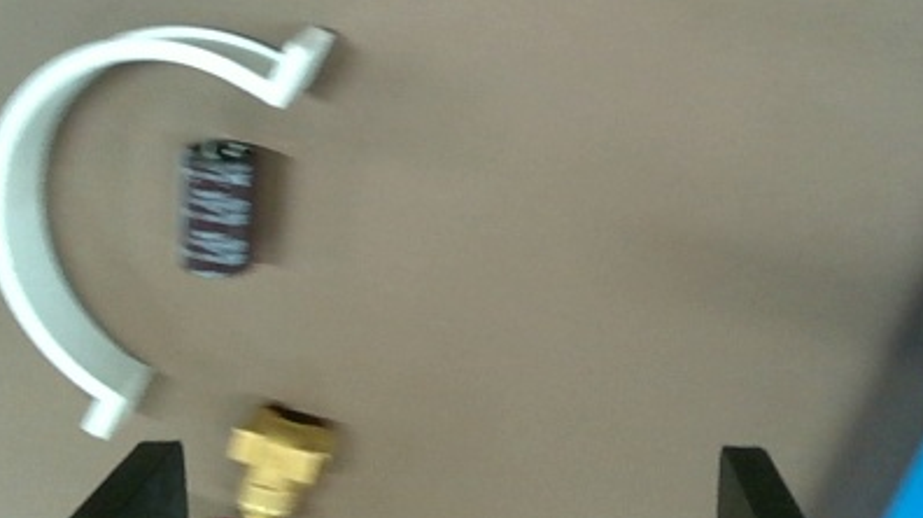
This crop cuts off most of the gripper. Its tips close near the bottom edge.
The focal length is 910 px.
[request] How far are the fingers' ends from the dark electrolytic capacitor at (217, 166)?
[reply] Roughly 7.8 inches.
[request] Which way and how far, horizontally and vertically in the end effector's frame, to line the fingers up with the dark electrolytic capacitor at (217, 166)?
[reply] Left by 3.8 inches, then up by 1.7 inches.
